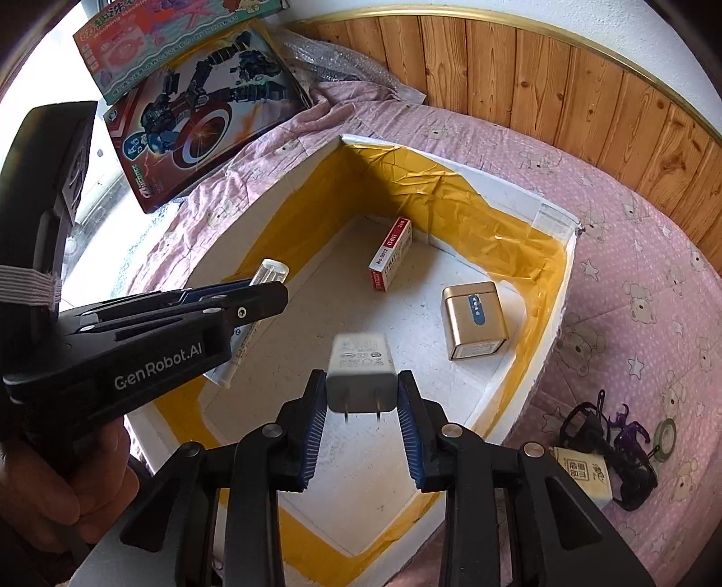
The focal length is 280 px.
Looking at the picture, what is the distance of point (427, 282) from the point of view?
275 millimetres

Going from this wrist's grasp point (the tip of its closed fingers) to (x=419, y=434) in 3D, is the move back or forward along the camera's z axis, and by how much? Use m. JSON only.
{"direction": "back", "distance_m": 0.052}

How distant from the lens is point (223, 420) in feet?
0.809

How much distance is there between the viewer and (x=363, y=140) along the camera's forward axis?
0.218 metres

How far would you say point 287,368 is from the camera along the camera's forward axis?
0.262m

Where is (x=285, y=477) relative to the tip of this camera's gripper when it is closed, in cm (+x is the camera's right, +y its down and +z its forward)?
(-2.2, 1.0, -6.6)

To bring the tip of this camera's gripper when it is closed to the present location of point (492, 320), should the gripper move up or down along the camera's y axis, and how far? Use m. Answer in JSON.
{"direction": "up", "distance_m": 0.025}

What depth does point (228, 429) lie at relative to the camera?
0.241 m

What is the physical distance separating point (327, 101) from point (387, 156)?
16.08 inches

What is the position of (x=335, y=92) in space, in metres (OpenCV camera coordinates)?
(-0.055, -0.466, 0.474)

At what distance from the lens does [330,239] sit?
30.3cm

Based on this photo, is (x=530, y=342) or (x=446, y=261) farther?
(x=446, y=261)

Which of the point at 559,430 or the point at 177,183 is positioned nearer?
the point at 559,430

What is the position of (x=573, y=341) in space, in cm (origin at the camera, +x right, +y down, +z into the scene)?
(21.2, 3.5, 21.7)

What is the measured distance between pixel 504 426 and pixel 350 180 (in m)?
0.258

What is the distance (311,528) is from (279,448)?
0.191m

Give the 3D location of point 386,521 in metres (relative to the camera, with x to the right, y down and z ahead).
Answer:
(0.022, 0.182, 0.183)

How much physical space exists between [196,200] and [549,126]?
0.658 meters

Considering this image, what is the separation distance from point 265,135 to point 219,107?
141mm

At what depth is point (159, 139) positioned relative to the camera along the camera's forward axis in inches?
15.64

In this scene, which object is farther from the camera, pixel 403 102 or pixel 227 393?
pixel 403 102

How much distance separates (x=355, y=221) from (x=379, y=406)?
0.250 meters

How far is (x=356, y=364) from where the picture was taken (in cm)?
11.6

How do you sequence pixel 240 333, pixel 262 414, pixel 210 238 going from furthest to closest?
pixel 210 238 > pixel 262 414 > pixel 240 333

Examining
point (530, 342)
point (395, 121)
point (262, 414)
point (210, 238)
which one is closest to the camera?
point (530, 342)

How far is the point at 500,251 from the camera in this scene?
0.735ft

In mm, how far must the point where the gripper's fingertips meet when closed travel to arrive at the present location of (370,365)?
19
